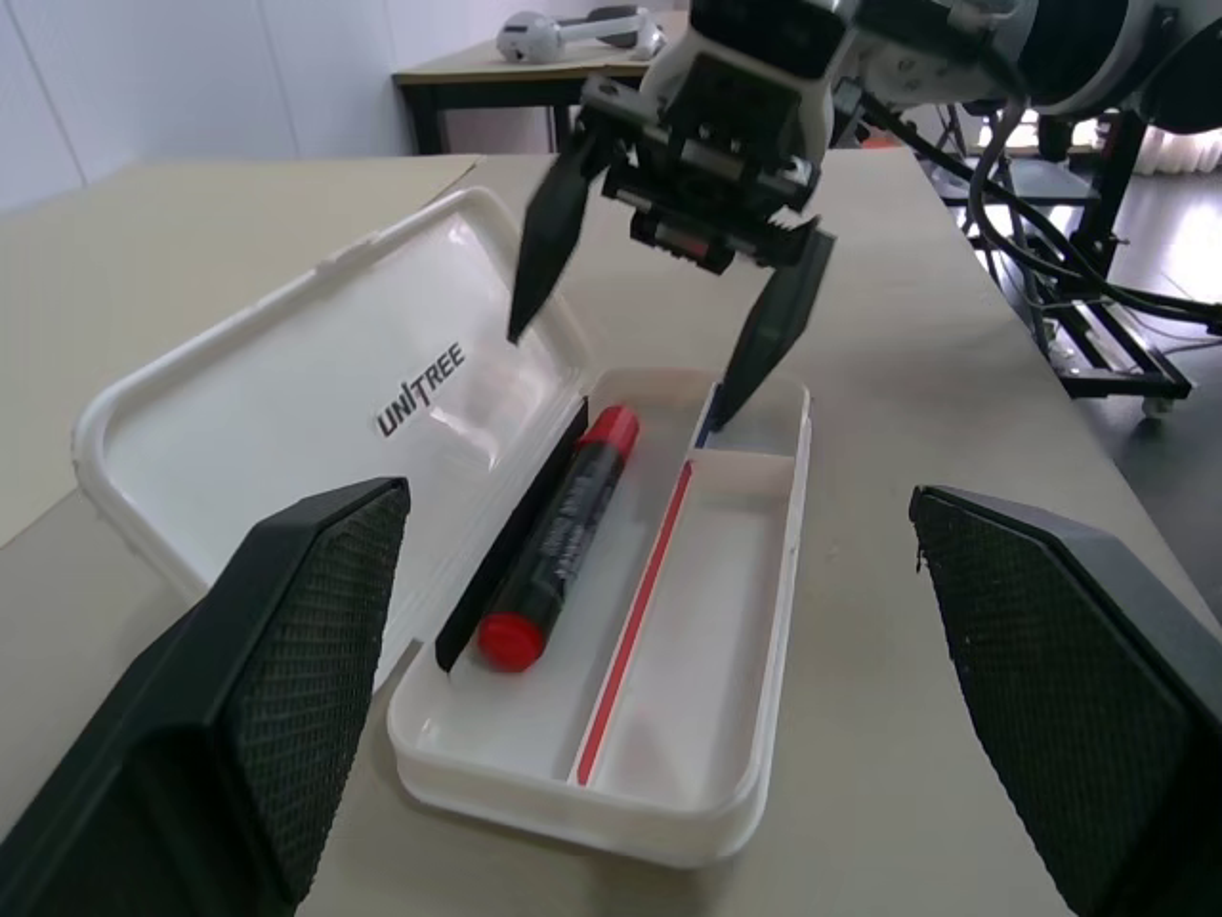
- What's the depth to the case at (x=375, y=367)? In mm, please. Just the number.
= 223
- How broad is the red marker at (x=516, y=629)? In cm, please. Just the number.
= 1.8
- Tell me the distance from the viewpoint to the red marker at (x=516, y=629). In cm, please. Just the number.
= 20.7
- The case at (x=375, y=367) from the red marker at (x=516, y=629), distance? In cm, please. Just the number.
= 8.8
